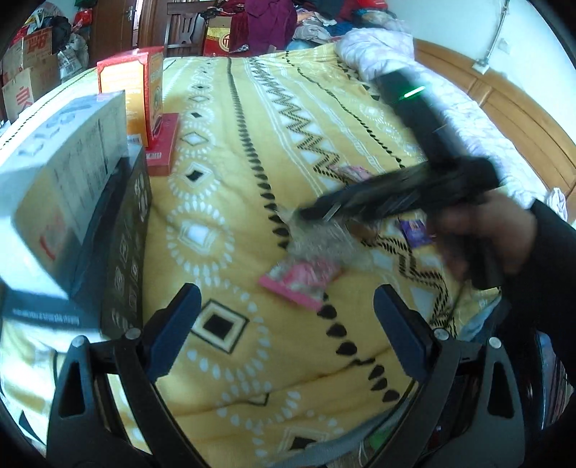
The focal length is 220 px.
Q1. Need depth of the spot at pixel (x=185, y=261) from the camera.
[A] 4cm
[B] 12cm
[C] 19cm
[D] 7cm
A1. [C]

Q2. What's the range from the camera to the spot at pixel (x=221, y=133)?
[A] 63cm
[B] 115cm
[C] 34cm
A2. [C]

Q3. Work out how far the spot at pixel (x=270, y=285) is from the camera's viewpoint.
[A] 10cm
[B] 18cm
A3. [B]

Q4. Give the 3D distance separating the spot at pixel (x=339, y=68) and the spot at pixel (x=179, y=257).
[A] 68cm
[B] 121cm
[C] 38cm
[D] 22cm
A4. [B]

